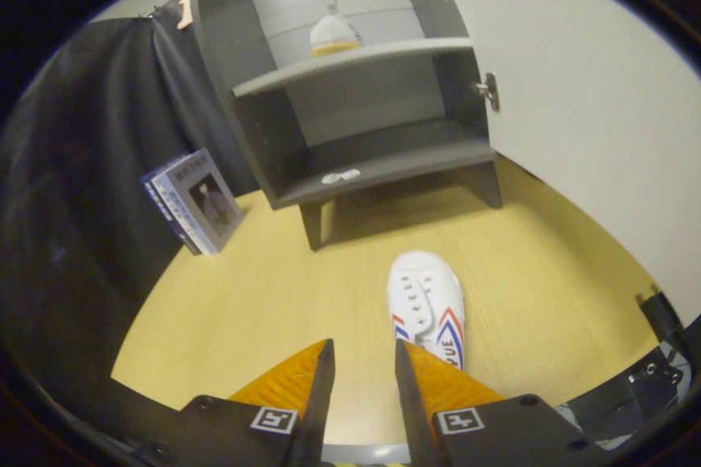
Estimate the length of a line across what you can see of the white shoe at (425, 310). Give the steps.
Actual size ≈ 7.6 cm
Opposite edges: (389, 310), (464, 310)
Size in the image = 464 - 389 = 75 px
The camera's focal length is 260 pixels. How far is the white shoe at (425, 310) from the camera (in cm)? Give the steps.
Depth = focal length * actual size / size in the image = 260 * 7.6 / 75 = 26.3 cm
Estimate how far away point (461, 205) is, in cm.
46.2
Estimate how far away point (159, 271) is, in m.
0.567
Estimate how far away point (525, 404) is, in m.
0.063
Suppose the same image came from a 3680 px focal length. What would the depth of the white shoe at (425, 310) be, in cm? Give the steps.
Depth = focal length * actual size / size in the image = 3680 * 7.6 / 75 = 372.9 cm
